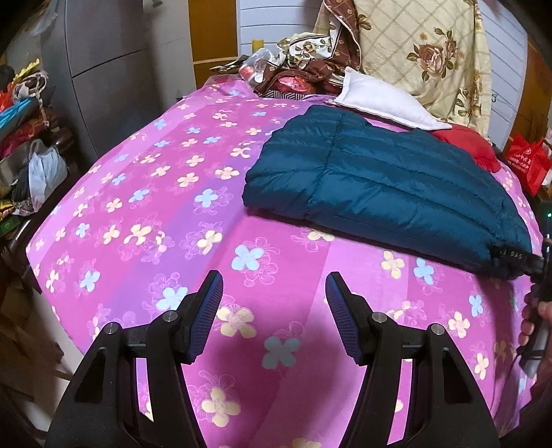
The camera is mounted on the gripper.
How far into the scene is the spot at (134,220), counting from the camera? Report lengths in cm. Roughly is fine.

It's about 30 cm away.

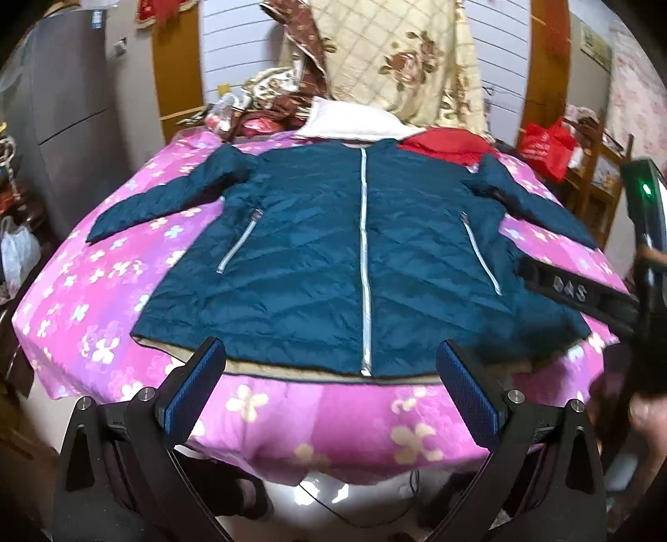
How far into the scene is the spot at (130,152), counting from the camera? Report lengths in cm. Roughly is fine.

It's about 122 cm away.

